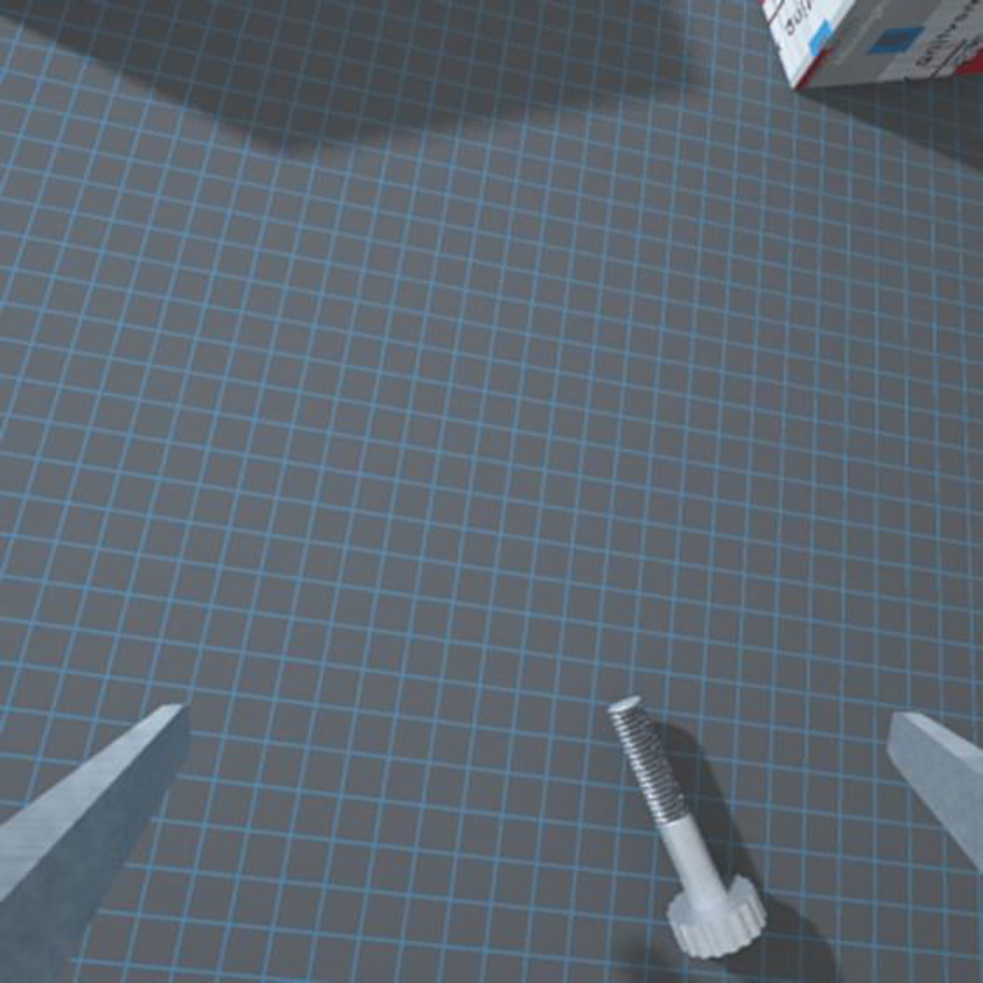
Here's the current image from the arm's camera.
Q: which way to nudge the arm for the bolt, left or right
A: right
Q: which way to nudge the arm for the surface at (706, 978), left or right
A: right
Q: which way to nudge the arm for the surface at (85, 260), left or right
A: left
Q: which way to nudge the arm for the surface at (968, 97), left or right
A: right
Q: Suppose you drive the end effector forward by 2 centimetres. Would you still come up short of the bolt? (Y/N)
A: Y
Q: My hand camera: how far up or down to the bolt from my aim, in cm? No need to be exact. Spell it out.
A: down six centimetres
Q: if the hand moves 2 centimetres straight ahead, does it still fall short of the surface at (706, 978)
(Y/N)
A: Y
